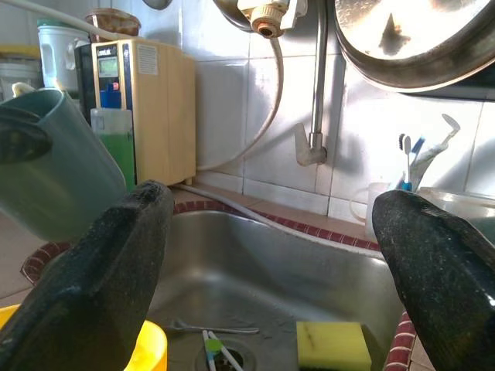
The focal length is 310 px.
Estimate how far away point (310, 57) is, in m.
0.54
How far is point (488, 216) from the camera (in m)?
0.34
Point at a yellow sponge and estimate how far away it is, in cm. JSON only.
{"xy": [329, 345], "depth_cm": 43.2}
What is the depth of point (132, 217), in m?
0.07
